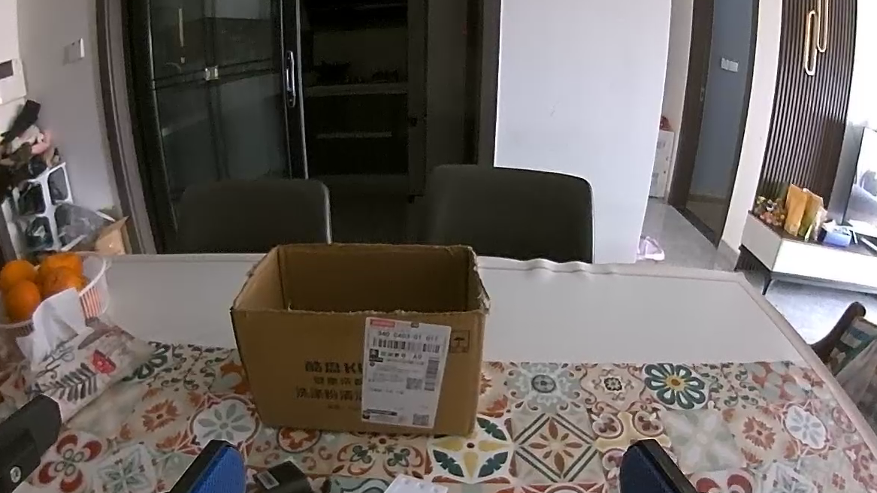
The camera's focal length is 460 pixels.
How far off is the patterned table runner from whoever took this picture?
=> 459 mm.
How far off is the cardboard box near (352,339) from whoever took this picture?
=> 409 mm.
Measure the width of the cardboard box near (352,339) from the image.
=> 231 mm.
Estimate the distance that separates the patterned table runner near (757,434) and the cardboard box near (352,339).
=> 495 mm.
